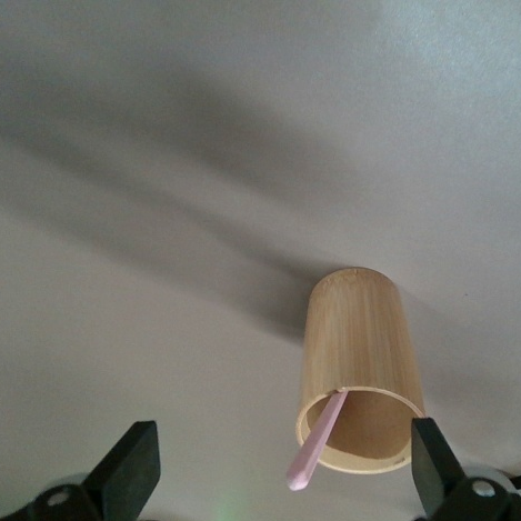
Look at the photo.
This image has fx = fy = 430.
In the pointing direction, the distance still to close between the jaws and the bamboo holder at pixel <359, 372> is 8.1 cm.
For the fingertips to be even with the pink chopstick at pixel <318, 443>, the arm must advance 2.2 cm.
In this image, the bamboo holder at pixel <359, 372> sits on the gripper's right.
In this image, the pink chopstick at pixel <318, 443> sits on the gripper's right.
